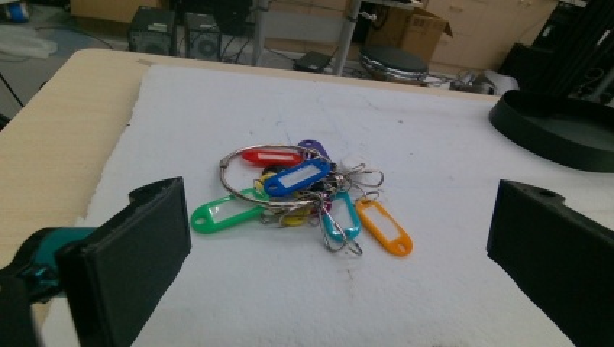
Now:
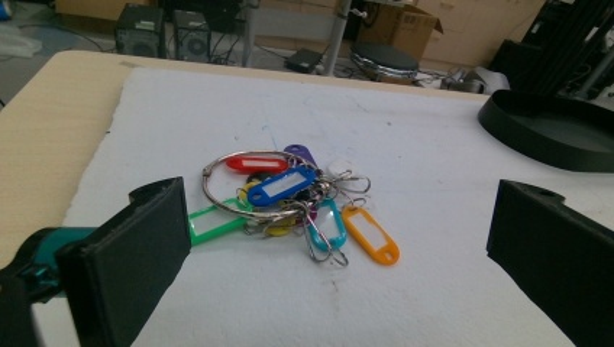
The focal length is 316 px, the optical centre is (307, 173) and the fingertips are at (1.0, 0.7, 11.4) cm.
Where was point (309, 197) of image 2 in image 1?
[323, 188]
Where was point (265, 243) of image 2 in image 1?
[281, 232]
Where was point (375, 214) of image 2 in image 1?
[388, 207]
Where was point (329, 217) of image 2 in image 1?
[343, 209]
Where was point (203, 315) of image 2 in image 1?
[222, 298]
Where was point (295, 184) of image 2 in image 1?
[310, 175]
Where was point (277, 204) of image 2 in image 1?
[293, 195]
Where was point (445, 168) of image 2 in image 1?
[456, 165]
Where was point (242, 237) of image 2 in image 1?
[258, 226]
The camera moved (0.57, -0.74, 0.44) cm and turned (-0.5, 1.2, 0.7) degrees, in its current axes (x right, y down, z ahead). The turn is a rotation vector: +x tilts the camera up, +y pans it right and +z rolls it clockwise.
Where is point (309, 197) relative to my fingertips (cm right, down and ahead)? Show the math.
In image 1: (323, 188)
Lens distortion: small
Without the rotation = (323, 188) rotated by (0.5, -1.2, -0.7) degrees = (317, 185)
Parallax in y = 185 − 197 = -12 px
Pixels from centre = 185 − 173 = 12 px
Depth = (focal length × move down − pixels from centre × move ahead) / parallax = (316 × (-0.74) − 12 × 0.44) / (-12) = (-233.84 − 5.28) / (-12) = -239.12 / (-12) = 19.9 cm
Right of the camera = (x − centre x) × depth / focal length = (309 − 307) × 19.9 / 316 = 0.1 cm
Down from the camera = (y − centre y) × depth / focal length = (197 − 173) × 19.9 / 316 = 1.5 cm
Offset = (right, down, depth) − fingertips = (0.1, 1.5, 19.9) − (1.0, 0.7, 11.4) = (-0.9, 0.8, 8.5) cm
Between the fingers? no
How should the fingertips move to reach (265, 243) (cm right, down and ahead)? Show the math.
In image 1: (281, 232)
Lens distortion: small
Without the rotation = (281, 232) rotated by (0.5, -1.2, -0.7) degrees = (275, 230)
Parallax in y = 230 − 243 = -13 px
Pixels from centre = 230 − 173 = 57 px
Depth = (focal length × move down − pixels from centre × move ahead) / parallax = (316 × (-0.74) − 57 × 0.44) / (-13) = (-233.84 − 25.08) / (-13) = -258.92 / (-13) = 19.9 cm
Right of the camera = (x − centre x) × depth / focal length = (265 − 307) × 19.9 / 316 = -2.6 cm
Down from the camera = (y − centre y) × depth / focal length = (243 − 173) × 19.9 / 316 = 4.4 cm
Offset = (right, down, depth) − fingertips = (-2.6, 4.4, 19.9) − (1.0, 0.7, 11.4) = (-3.6, 3.7, 8.5) cm
Between the fingers? no
